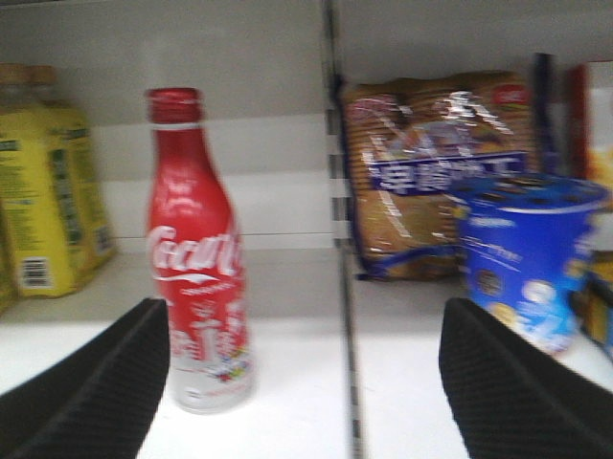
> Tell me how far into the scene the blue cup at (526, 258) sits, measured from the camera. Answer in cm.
29.0
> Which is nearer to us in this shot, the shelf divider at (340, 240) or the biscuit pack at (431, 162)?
biscuit pack
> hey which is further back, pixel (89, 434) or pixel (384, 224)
pixel (384, 224)
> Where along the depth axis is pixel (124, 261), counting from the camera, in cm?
53.7
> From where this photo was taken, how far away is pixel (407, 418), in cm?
26.8
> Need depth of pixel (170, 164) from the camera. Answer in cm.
25.8
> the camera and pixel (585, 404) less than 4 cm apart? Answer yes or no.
no
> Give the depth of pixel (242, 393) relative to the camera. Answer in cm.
28.9
